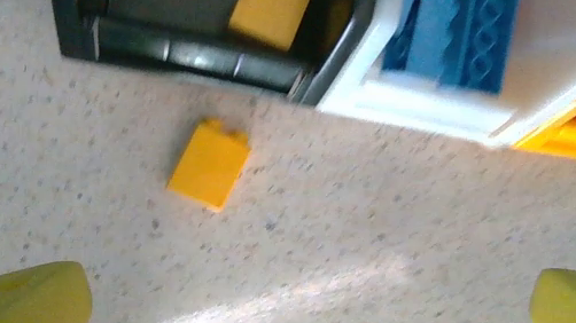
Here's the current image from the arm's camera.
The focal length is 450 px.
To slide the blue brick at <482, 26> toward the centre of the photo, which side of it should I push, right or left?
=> right
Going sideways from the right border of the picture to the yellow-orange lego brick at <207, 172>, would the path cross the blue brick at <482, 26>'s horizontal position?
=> yes
